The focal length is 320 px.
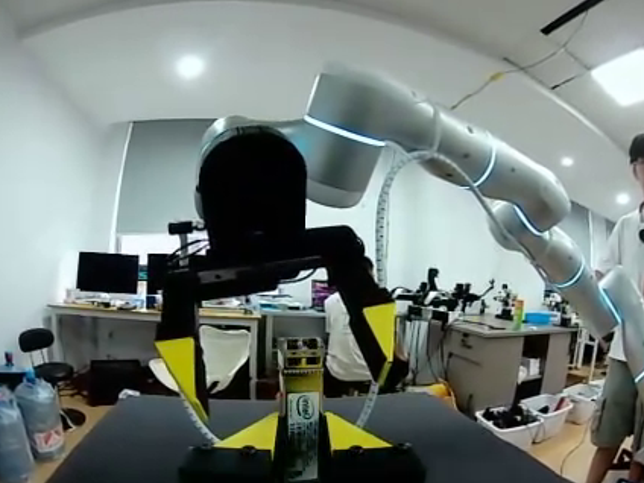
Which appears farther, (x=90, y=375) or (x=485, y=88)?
(x=485, y=88)

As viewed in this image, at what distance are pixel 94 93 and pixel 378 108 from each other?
2940mm

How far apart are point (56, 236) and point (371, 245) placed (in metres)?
2.887

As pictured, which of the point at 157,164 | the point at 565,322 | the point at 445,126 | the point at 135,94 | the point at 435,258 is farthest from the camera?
the point at 435,258

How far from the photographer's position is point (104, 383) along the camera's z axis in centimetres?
184.8

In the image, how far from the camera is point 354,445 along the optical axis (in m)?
0.087

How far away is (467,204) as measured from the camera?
3393mm

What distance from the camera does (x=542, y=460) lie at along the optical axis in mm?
1199

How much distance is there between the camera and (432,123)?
0.343 metres

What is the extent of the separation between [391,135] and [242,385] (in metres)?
2.080

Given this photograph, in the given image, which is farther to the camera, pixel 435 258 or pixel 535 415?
pixel 435 258

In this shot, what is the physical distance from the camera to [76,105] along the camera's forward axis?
2.075 metres

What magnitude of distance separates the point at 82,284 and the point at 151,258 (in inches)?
27.62

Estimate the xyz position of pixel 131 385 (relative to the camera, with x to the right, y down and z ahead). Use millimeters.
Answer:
(-1485, 1065, 1975)

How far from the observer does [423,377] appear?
7.383ft

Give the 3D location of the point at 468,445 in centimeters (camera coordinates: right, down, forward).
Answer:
(24.6, 31.5, 39.8)

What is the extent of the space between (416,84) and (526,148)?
5.146 feet

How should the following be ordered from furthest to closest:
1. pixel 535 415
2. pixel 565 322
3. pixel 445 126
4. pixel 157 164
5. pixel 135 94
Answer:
pixel 157 164, pixel 135 94, pixel 565 322, pixel 535 415, pixel 445 126

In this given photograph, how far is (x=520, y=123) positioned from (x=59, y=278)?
425.3 cm

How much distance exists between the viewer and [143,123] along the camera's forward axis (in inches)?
112.09

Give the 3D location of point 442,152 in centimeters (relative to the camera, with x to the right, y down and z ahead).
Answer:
(14.8, -11.4, 36.6)

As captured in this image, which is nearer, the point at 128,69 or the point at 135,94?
the point at 128,69

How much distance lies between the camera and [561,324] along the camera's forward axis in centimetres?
201.8
